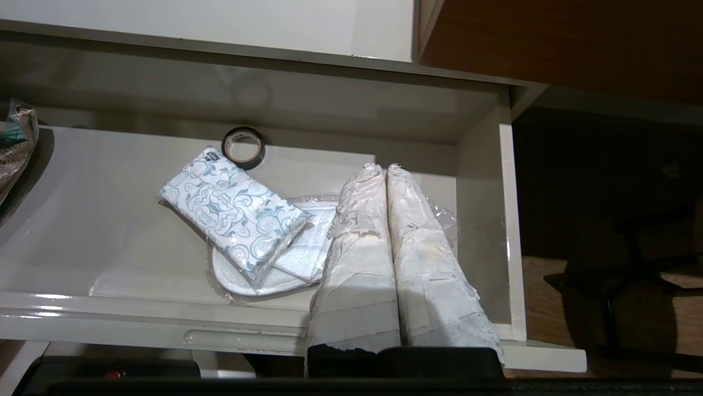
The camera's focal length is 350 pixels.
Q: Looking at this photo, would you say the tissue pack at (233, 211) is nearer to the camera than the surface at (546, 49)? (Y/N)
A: N
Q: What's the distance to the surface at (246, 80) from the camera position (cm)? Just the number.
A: 42.8
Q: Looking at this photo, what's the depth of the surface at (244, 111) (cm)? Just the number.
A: 50.9
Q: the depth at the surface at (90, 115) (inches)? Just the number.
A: 21.2
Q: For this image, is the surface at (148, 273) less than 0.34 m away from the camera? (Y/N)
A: N
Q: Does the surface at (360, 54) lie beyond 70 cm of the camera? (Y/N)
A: N
